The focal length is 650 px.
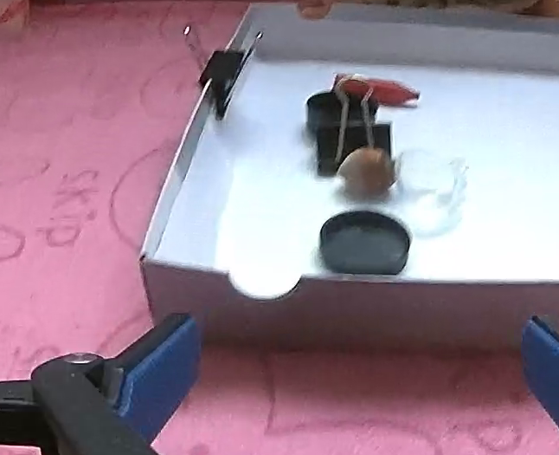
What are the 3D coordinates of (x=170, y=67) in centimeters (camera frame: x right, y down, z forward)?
(-6.7, -9.5, 38.0)

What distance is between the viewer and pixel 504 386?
0.190m

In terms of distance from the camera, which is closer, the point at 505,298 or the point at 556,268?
the point at 505,298

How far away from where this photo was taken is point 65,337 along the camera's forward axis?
213 millimetres

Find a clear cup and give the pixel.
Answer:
[439,193]

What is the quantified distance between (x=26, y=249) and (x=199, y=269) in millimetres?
103

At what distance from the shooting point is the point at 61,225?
0.859 ft

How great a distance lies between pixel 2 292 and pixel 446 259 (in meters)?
0.170

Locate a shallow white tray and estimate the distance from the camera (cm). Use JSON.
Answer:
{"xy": [454, 305], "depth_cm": 18.5}

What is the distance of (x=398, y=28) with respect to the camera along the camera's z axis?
1.187ft

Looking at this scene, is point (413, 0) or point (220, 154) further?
point (413, 0)

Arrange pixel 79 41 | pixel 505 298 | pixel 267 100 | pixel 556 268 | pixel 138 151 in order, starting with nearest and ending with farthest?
pixel 505 298 → pixel 556 268 → pixel 138 151 → pixel 267 100 → pixel 79 41

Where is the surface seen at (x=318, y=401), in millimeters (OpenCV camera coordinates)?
(11, 53, 191)

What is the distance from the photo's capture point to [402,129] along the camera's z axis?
1.016ft

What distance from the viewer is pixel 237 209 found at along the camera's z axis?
0.259 m

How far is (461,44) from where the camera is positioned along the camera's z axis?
1.185 feet

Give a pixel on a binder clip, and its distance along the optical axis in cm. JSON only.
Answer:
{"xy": [353, 141], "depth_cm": 27.9}

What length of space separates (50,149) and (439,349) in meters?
0.213

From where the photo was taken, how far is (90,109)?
339mm

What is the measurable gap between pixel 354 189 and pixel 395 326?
85mm
